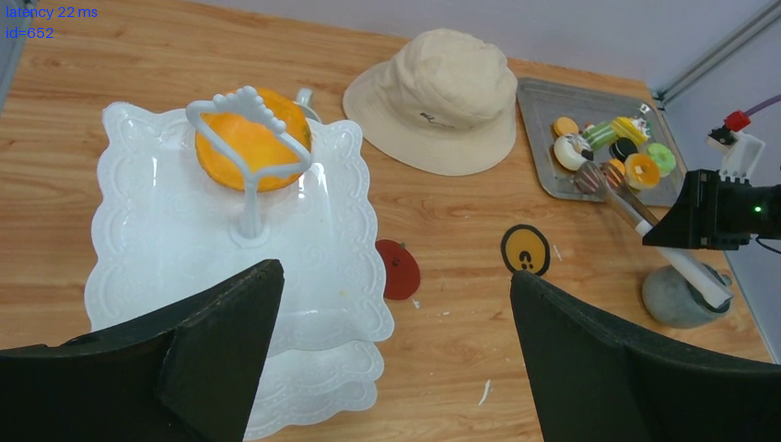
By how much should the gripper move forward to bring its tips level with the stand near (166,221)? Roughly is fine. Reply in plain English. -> Close to 0.05 m.
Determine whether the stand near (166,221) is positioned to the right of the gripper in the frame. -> Nope
